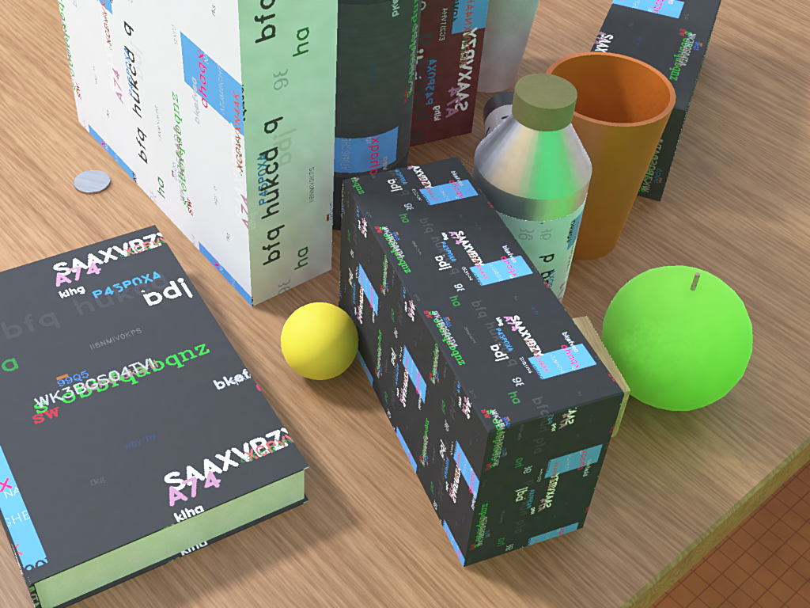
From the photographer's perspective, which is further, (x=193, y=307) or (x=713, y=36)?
(x=713, y=36)

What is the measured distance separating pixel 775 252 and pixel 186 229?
354 millimetres

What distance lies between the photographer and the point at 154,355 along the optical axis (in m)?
0.544

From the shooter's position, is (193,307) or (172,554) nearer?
(172,554)

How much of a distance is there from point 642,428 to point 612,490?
0.045 metres

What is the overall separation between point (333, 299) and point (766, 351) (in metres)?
0.242

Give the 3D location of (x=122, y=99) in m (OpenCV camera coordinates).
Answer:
(-0.164, -0.118, 0.639)

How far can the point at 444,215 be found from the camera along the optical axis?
524mm

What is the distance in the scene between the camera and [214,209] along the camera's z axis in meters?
0.595

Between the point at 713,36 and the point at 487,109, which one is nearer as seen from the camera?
the point at 487,109

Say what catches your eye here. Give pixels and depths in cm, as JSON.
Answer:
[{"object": "box", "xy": [473, 359], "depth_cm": 45.9}, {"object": "coin", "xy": [92, 182], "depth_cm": 67.4}]

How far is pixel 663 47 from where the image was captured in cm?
69.9

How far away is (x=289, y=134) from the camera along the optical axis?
0.547 m

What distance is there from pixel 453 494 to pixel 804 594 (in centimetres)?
103.3

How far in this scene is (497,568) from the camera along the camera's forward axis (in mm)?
502

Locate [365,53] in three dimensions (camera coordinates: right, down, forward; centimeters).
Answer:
(-2.0, -13.1, 57.6)

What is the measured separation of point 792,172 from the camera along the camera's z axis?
0.732 m

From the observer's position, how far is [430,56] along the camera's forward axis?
679 millimetres
